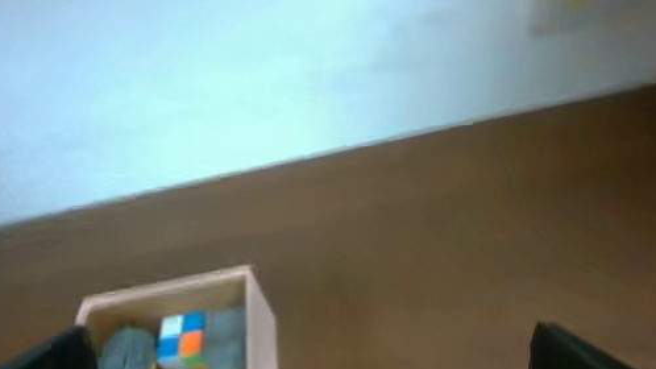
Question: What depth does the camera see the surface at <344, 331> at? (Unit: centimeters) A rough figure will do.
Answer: 48cm.

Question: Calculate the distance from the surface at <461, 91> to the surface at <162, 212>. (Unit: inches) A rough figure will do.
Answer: 20in.

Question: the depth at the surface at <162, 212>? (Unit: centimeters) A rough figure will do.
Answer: 68cm.

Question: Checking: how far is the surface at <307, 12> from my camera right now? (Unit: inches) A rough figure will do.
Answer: 23in.

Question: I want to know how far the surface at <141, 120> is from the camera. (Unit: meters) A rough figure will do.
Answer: 0.65m.

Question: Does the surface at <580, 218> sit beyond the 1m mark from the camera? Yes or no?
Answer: No.

